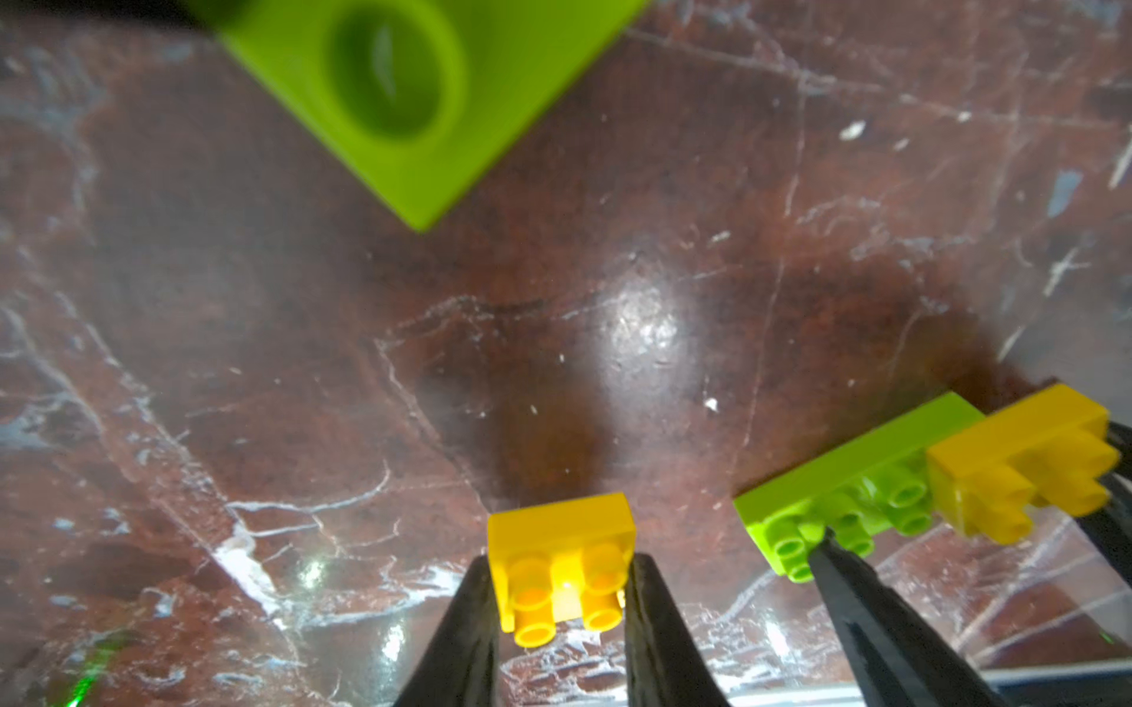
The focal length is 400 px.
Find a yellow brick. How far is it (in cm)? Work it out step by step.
Position in the image: (560, 548)
Edges: (493, 584), (631, 558)
Apparent span = √((631 − 493)² + (584 − 558)²) = 140 px
Real span ≈ 3.0 cm
Distance = focal length × real span ÷ apparent span = 400 × 3.0 ÷ 140 = 8.6 cm
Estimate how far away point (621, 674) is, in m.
0.183
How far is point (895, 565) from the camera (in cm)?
15.3
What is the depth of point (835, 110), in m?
0.068
